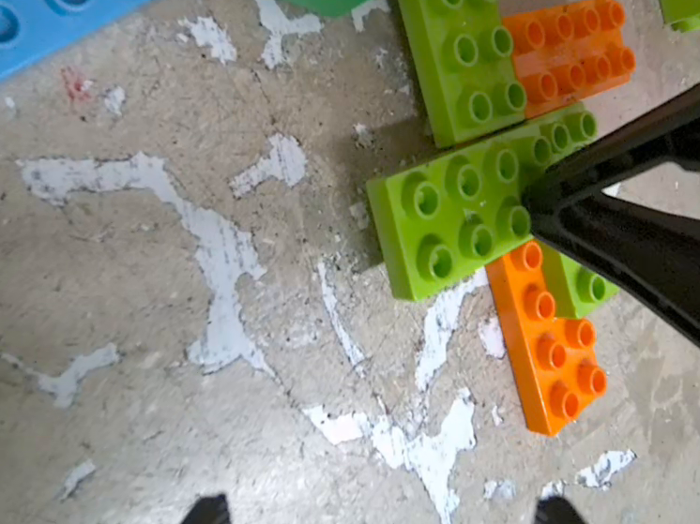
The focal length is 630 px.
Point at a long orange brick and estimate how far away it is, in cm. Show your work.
Location: (574, 61)
Opposite edges: (561, 6), (582, 98)
Apparent span = √((582 - 561)² + (98 - 6)²) = 94 px
Physical span ≈ 3.0 cm
Distance from the camera = focal length × physical span / apparent span = 630 × 3.0 / 94 = 20.1 cm
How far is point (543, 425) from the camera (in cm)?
20.7
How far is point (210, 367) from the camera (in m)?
0.15
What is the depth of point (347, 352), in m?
0.17
